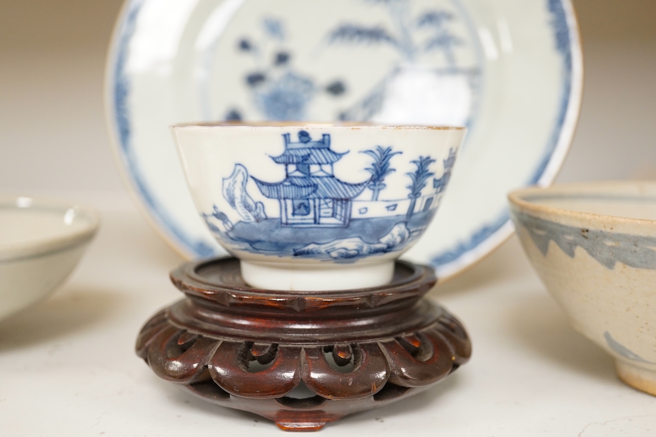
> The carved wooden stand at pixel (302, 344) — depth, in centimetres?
The carved wooden stand at pixel (302, 344) sits about 29.7 centimetres away.
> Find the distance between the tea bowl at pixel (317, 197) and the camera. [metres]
0.292 metres, roughly.
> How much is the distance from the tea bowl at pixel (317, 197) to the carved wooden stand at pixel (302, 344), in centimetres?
Estimated: 4.3 centimetres.
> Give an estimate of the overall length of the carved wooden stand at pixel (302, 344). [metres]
Around 0.098 metres, longest side.
